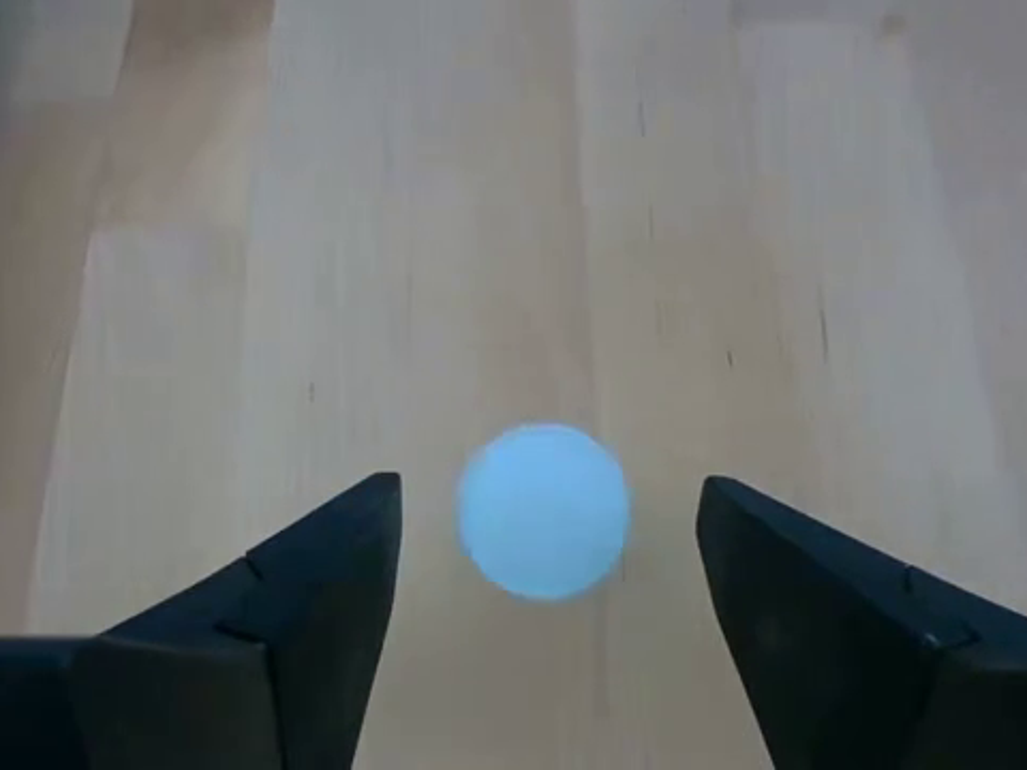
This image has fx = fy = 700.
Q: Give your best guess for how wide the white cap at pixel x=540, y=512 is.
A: 25 mm
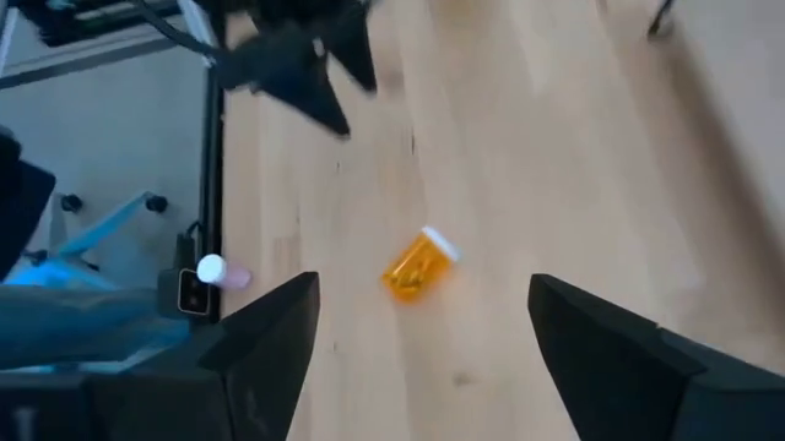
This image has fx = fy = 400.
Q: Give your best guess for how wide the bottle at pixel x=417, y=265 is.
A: 46 mm
